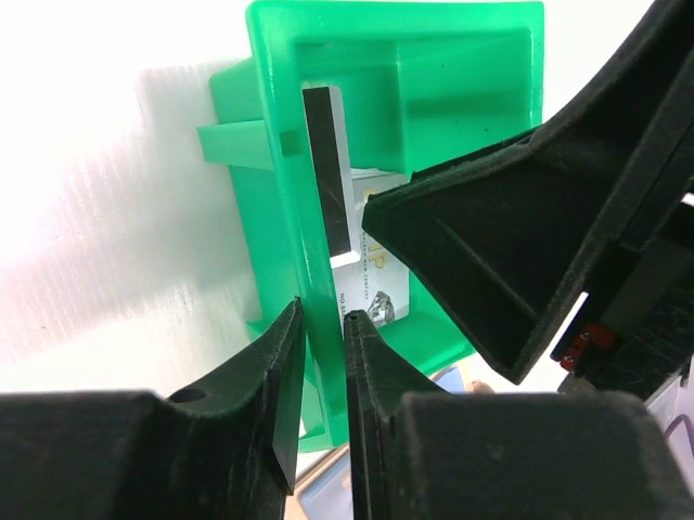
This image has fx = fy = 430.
Checking: how far is the spot at (292, 130) from my camera right now?
Close to 4 inches.
Checking: how far is the spot at (53, 63) from my camera right now?
Close to 6 inches.
Checking: how far is the spot at (525, 197) from my camera right now?
Close to 4 inches.
Checking: how far is the spot at (422, 126) from my camera right now?
Close to 8 inches.
Checking: how far is the spot at (22, 192) from my camera right now?
Close to 6 inches.
